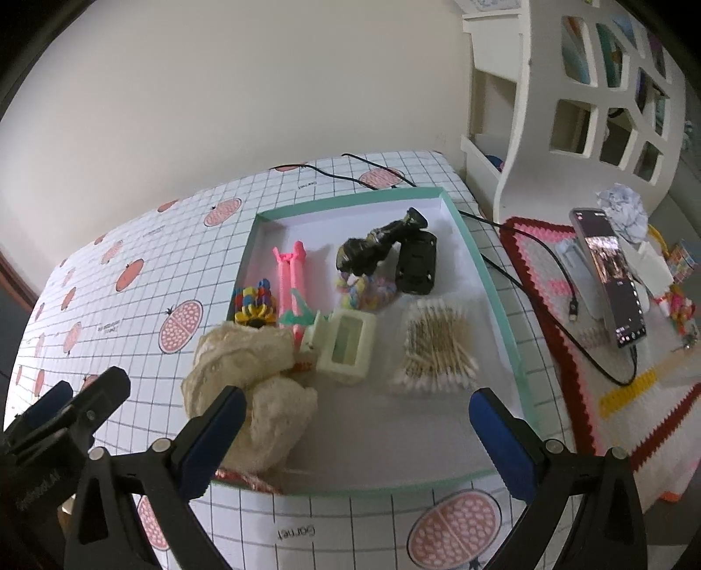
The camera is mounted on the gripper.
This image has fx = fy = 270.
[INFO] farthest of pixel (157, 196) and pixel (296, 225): pixel (157, 196)
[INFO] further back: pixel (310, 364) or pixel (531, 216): pixel (531, 216)
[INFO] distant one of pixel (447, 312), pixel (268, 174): pixel (268, 174)
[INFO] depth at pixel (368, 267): 22 centimeters
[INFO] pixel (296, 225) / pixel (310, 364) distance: 19 centimeters
